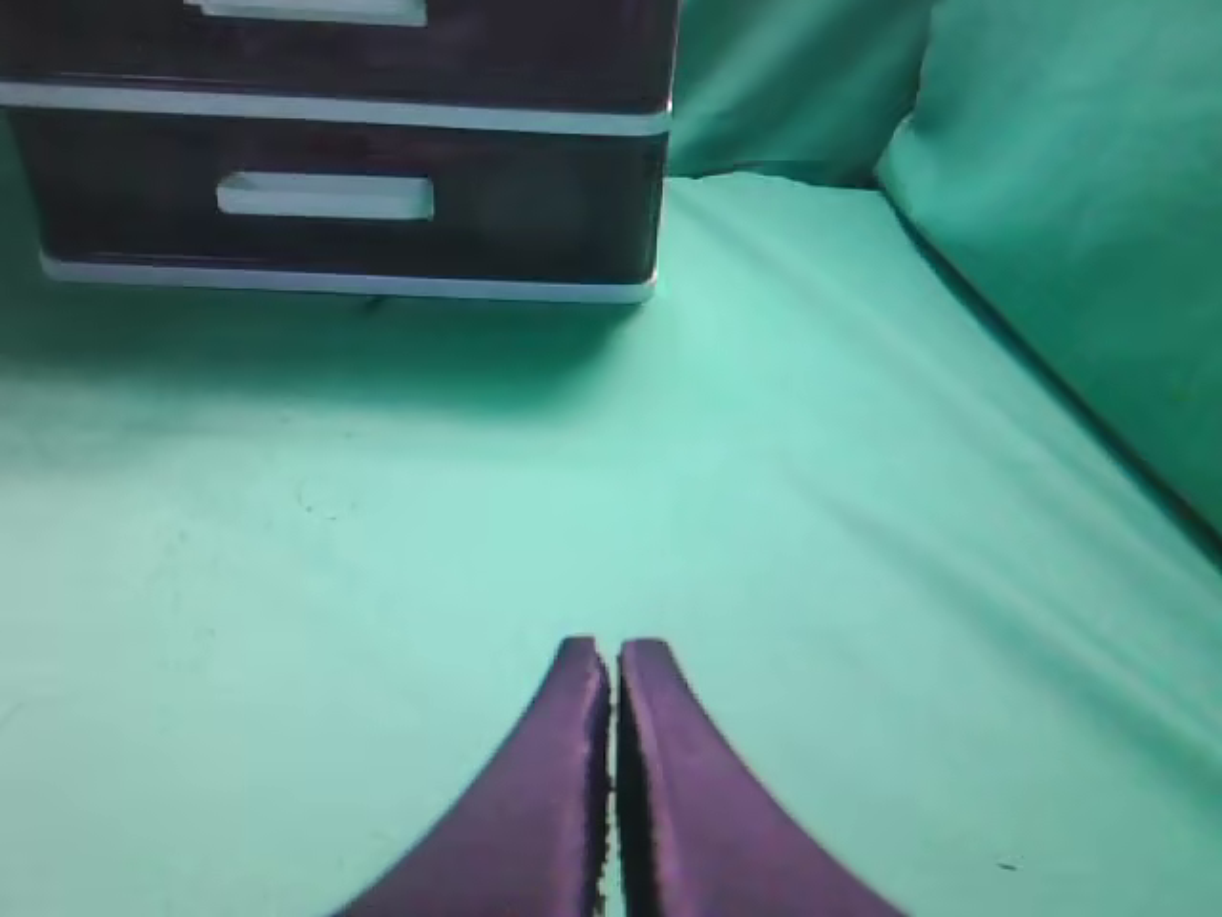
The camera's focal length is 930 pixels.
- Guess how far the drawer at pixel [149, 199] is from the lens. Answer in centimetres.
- 46.9 centimetres from the camera.
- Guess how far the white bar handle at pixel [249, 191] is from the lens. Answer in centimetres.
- 43.4 centimetres from the camera.
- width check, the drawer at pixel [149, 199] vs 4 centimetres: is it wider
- yes
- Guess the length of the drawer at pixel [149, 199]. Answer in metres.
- Maybe 0.312 metres.
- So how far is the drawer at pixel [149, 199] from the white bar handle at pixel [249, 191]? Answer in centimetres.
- Just about 7.2 centimetres.
